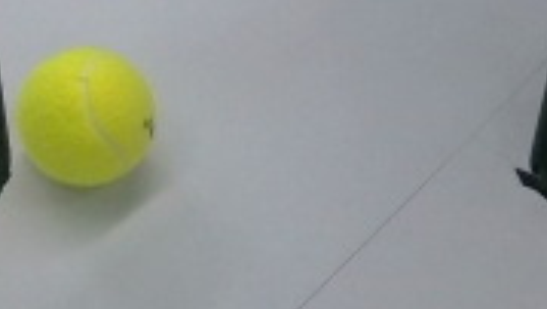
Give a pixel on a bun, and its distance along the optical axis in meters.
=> No bun visible.
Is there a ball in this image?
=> Yes.
